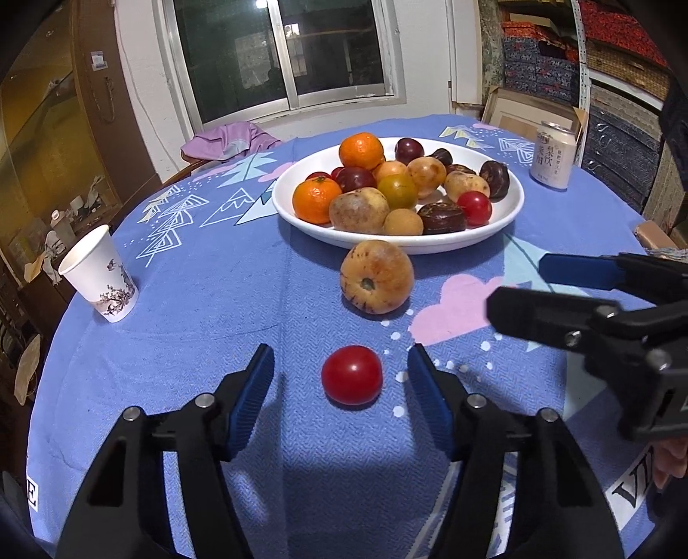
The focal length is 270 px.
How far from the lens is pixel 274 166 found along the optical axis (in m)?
0.40

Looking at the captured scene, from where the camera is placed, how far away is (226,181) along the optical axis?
1.316 feet

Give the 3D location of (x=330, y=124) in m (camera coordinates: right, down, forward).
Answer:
(-0.052, -0.813, 1.186)

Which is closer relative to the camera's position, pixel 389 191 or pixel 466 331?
pixel 466 331

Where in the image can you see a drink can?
(552, 155)

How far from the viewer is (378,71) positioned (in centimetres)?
111.0

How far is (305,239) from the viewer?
0.24 metres

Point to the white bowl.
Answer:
(507, 215)

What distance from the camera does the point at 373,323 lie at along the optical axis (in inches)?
6.53

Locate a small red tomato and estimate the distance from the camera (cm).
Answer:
(351, 375), 11.5 cm

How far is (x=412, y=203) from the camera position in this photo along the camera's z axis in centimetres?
21.7

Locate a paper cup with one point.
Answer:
(100, 275)

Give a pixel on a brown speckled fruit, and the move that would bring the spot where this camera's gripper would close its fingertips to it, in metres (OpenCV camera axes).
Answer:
(376,276), offset (0.021, -0.039, 0.017)

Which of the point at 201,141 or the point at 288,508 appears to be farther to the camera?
the point at 201,141

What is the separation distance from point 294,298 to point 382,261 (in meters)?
0.07

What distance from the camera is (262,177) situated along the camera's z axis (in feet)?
1.25

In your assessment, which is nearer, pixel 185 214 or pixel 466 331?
pixel 466 331

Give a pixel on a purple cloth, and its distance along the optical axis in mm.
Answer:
(228, 140), 883 mm

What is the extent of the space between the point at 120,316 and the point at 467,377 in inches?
12.09

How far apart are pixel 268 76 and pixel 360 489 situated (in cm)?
155.8

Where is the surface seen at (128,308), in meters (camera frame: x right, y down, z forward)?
(-0.219, 0.025, 0.209)

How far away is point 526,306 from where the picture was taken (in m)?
0.07

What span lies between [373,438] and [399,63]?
1.57 metres
